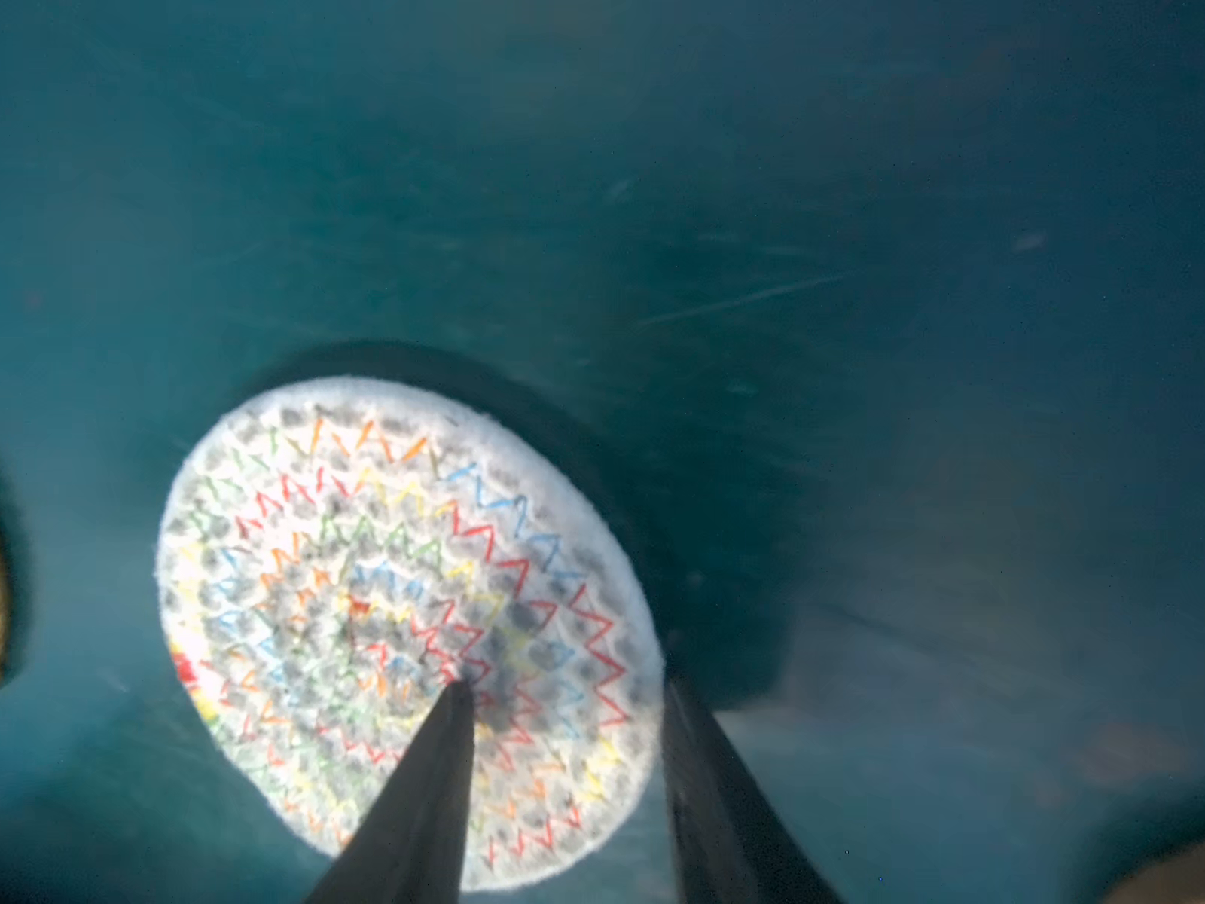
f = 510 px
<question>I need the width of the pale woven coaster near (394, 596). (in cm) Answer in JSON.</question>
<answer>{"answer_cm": 10.1}</answer>
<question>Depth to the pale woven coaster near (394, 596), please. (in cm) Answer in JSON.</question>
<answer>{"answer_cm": 9.0}</answer>
